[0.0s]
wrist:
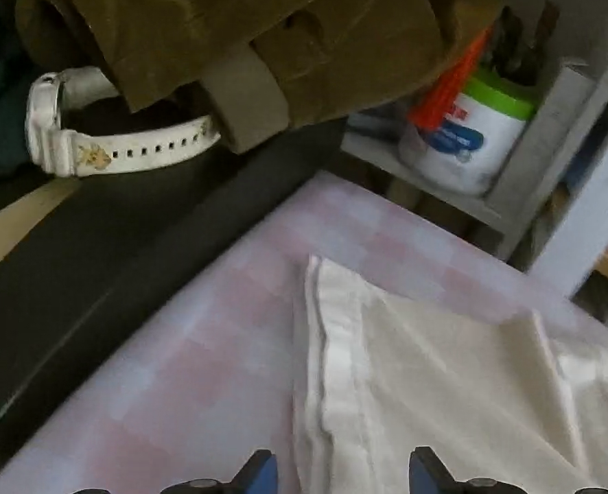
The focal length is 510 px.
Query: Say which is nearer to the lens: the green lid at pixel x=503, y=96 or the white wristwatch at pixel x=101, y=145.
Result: white wristwatch
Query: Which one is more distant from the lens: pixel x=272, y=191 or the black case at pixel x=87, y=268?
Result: pixel x=272, y=191
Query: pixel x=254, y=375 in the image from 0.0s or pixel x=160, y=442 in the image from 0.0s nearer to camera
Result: pixel x=160, y=442 in the image from 0.0s
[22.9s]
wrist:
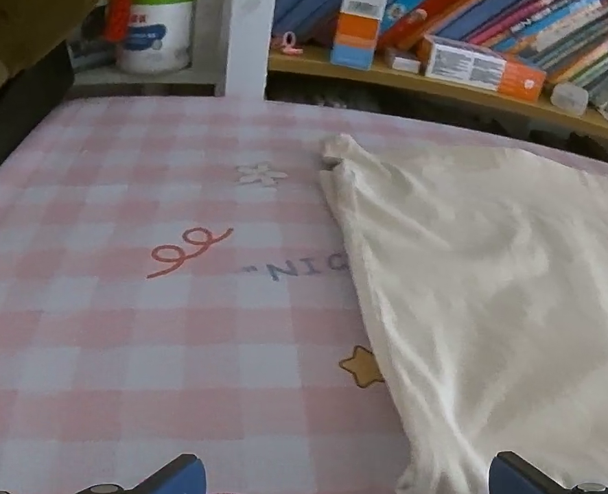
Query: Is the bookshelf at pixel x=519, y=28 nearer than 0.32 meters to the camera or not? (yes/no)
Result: no
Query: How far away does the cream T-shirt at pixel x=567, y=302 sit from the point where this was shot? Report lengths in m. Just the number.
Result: 0.295
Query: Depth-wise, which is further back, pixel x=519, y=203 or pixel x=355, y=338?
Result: pixel x=519, y=203
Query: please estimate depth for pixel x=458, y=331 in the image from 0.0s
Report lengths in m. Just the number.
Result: 0.270
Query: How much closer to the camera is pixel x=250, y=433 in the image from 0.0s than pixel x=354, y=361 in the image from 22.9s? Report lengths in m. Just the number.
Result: 0.059
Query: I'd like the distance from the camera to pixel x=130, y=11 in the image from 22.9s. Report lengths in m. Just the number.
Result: 0.490
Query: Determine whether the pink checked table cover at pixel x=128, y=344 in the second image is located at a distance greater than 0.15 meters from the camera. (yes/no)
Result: yes
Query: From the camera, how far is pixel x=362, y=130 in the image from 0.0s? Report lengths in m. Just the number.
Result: 0.435
